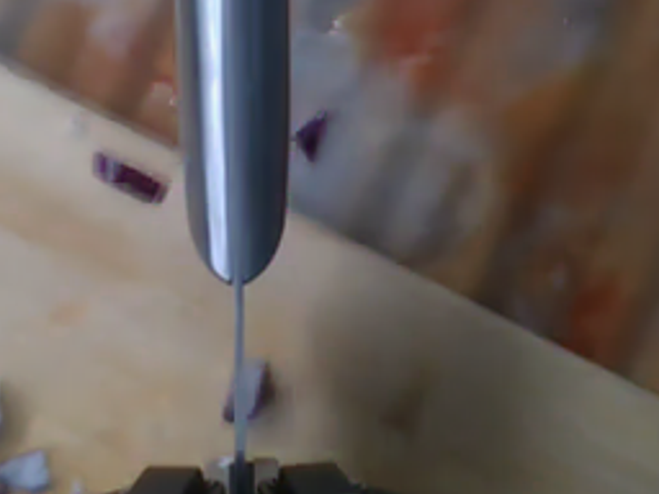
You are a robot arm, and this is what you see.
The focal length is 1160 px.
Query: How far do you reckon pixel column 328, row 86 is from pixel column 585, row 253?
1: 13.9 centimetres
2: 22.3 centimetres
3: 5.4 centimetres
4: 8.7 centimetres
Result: 4
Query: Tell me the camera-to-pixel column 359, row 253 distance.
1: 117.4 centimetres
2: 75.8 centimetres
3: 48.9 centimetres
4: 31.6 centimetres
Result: 4
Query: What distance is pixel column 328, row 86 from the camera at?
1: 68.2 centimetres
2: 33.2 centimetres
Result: 2
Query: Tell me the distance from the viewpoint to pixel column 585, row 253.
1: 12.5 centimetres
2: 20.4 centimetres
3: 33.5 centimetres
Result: 3
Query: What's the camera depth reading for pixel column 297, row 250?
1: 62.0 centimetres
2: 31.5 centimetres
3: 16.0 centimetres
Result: 2
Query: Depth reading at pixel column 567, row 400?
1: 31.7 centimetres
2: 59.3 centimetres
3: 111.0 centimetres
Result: 1
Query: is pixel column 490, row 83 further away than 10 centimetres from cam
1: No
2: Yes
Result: 2
